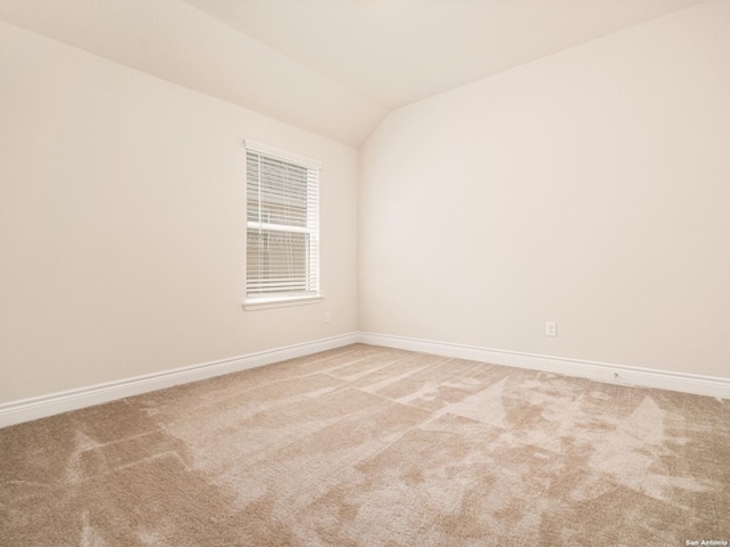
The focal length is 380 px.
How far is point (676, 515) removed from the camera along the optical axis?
1.42 metres

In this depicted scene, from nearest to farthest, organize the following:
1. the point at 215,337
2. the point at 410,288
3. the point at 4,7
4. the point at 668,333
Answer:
the point at 4,7
the point at 668,333
the point at 215,337
the point at 410,288

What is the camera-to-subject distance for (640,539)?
1.31m

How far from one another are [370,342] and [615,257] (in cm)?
274

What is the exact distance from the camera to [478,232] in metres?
3.75

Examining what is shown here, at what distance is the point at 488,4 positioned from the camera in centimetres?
272

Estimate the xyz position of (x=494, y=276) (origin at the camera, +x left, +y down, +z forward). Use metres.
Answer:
(-1.26, 0.03, 3.65)

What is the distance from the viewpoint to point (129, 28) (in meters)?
2.61

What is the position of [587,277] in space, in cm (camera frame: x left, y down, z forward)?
(-186, 3, 313)

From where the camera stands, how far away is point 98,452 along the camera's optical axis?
199cm

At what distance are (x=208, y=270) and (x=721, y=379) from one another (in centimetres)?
399

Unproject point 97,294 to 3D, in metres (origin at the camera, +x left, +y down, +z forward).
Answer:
(1.88, 0.15, 2.70)

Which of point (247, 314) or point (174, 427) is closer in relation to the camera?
point (174, 427)

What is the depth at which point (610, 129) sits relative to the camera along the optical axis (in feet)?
9.89

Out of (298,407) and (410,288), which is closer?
(298,407)

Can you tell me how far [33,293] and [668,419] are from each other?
13.2 feet

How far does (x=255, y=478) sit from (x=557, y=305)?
276 cm

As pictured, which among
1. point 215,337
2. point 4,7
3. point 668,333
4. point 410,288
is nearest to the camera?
point 4,7

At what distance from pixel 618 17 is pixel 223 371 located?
426 cm

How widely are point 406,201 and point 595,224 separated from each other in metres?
1.93

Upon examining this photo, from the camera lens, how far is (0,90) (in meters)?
2.33

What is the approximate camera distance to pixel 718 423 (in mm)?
2208
